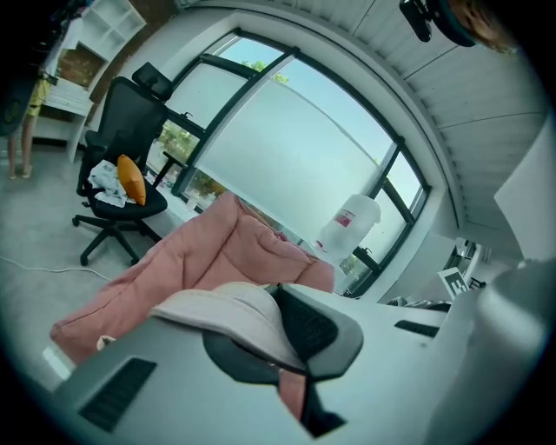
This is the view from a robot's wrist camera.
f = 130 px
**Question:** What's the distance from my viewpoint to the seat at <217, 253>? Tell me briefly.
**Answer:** The estimated depth of the seat at <217, 253> from the camera is 1.7 ft.

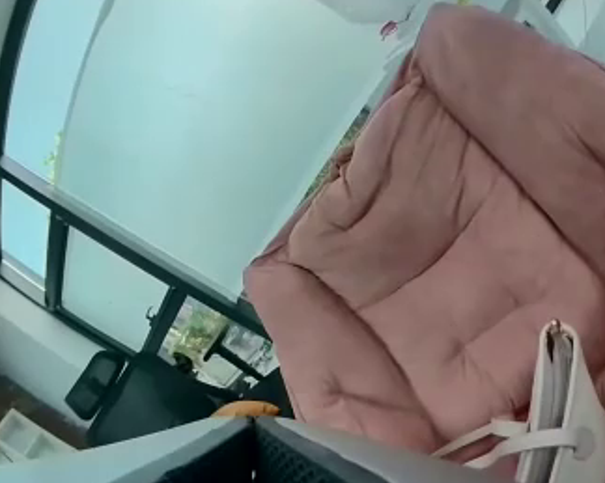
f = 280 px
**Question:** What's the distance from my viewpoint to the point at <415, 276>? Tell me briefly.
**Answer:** The estimated depth of the point at <415, 276> from the camera is 1.7 ft.

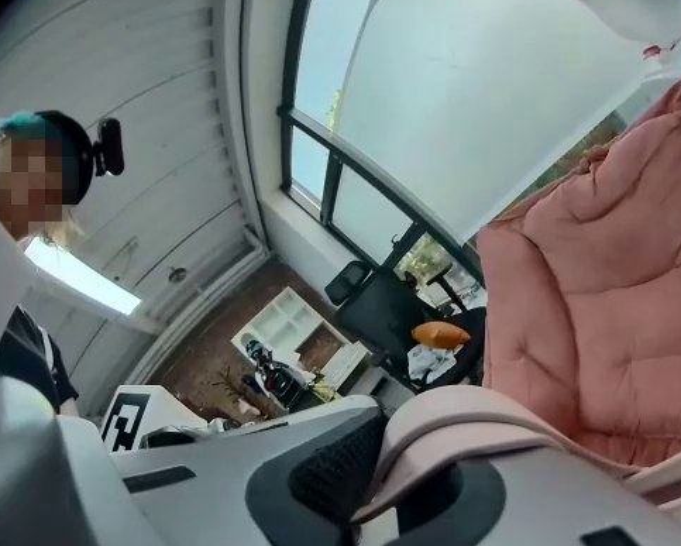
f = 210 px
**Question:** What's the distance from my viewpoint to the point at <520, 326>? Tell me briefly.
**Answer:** The estimated depth of the point at <520, 326> from the camera is 1.1 ft.

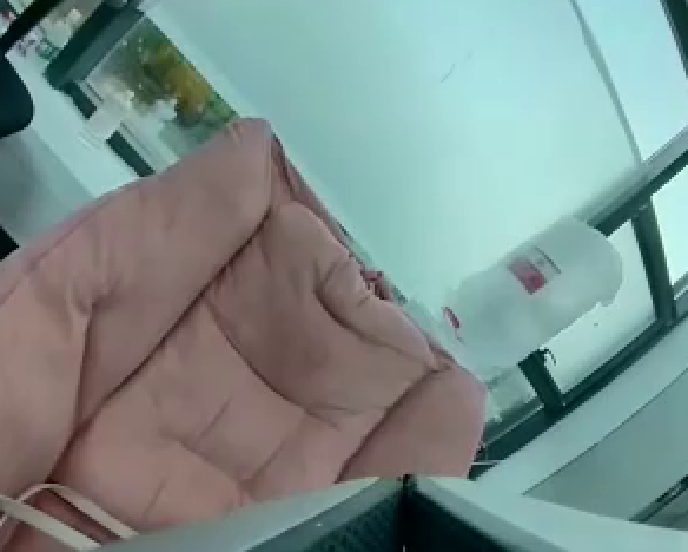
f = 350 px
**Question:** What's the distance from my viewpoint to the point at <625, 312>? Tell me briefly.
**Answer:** The estimated depth of the point at <625, 312> from the camera is 5.4 ft.

